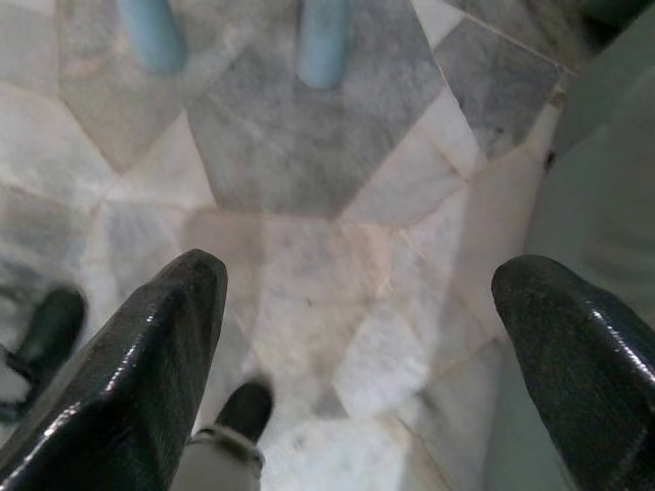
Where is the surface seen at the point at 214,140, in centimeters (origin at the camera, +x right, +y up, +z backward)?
(-19.2, 16.7, -69.3)

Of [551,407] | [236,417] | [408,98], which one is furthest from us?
[408,98]

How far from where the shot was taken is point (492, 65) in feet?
2.628

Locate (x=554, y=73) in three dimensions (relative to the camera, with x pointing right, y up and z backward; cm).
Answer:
(45.2, 33.6, -82.9)

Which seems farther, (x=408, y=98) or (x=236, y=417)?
(x=408, y=98)

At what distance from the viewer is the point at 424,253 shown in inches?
28.59

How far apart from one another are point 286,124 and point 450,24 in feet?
1.266

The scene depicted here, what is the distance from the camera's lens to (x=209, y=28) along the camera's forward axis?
2.363 ft

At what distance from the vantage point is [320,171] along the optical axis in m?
0.715

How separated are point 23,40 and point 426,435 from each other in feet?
3.036

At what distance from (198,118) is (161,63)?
100 mm

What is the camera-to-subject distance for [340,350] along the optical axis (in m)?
0.679

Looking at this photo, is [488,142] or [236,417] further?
[488,142]

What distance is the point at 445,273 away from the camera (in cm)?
72.7

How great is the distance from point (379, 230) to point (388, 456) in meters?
0.371

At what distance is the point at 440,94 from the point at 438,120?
0.051 m

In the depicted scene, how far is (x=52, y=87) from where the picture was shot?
0.670m

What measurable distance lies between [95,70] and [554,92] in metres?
0.846

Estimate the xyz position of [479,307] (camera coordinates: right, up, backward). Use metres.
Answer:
(0.265, -0.118, -0.729)

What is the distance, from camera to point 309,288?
0.685 metres

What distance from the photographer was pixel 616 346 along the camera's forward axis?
2.50 inches

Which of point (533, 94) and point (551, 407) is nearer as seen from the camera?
point (551, 407)

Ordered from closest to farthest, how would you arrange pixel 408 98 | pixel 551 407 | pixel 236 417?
pixel 551 407
pixel 236 417
pixel 408 98
